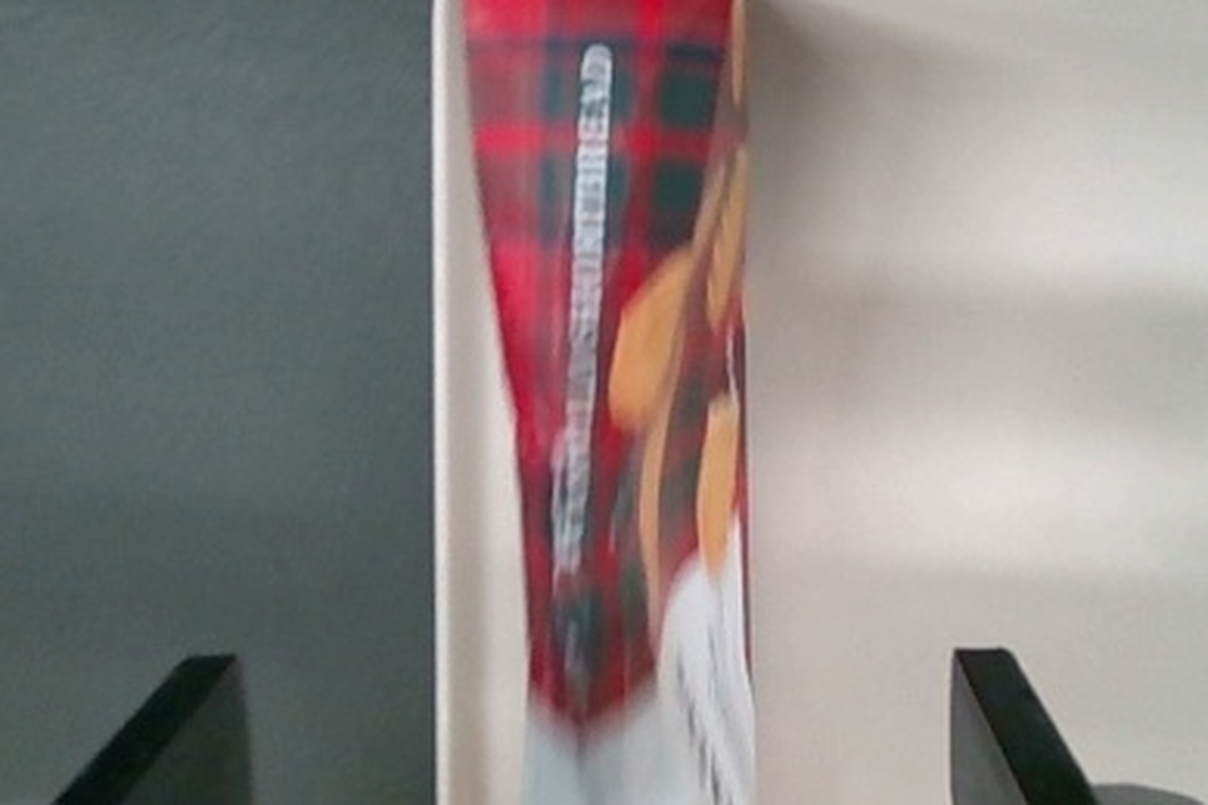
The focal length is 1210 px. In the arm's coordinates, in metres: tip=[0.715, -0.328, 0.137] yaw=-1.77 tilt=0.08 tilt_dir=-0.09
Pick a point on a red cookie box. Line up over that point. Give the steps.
Red cookie box: at (613, 321)
Spot straight below the gripper: (599, 618)
Error right in the picture ~ 0.003 m
Error up in the picture ~ 0.045 m
Picture right, in the arm's axes = (cos(yaw), sin(yaw)) = (cos(-1.77), sin(-1.77)) = (-0.198, -0.980)
Picture up, in the arm's axes = (-sin(yaw), cos(yaw)) = (0.980, -0.198)
Move = error right * picture right + error up * picture up = 0.003 * (-0.198, -0.980) + 0.045 * (0.980, -0.198) = (0.044, -0.012) m
Goal = tip + move = (0.715, -0.328) + (0.044, -0.012) = (0.759, -0.340) m
Distance to move = sqrt(0.044**2 + (-0.012)**2) = 0.046 m
Lined up already (within 0.02 m)? 0.046 >= 0.02, so no
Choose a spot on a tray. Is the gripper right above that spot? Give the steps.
Tray: at (1166, 296)
Spot straight below the gripper: (599, 618)
Error right in the picture ~ 0.125 m
Error up in the picture ~ 0.036 m
Picture right, in the arm's axes = (cos(yaw), sin(yaw)) = (cos(-1.77), sin(-1.77)) = (-0.198, -0.980)
Picture up, in the arm's axes = (-sin(yaw), cos(yaw)) = (0.980, -0.198)
Move = error right * picture right + error up * picture up = 0.125 * (-0.198, -0.980) + 0.036 * (0.980, -0.198) = (0.011, -0.130) m
Goal = tip + move = (0.715, -0.328) + (0.011, -0.130) = (0.726, -0.458) m
Distance to move = sqrt(0.011**2 + (-0.130)**2) = 0.130 m
Lined up (within 0.02 m)? 0.130 >= 0.02, so no
